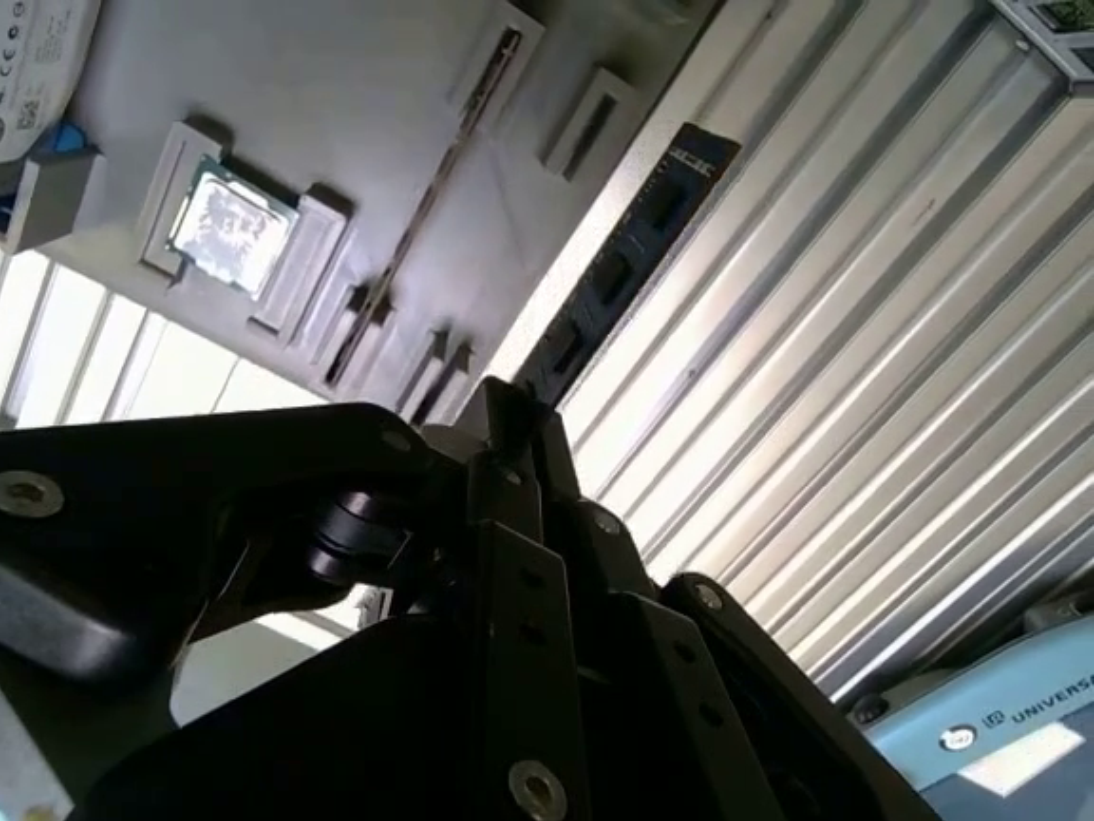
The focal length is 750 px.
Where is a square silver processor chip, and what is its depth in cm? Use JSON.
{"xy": [230, 229], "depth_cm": 26.2}
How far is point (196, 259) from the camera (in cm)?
26.7
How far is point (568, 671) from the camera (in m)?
0.08
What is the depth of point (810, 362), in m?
0.30
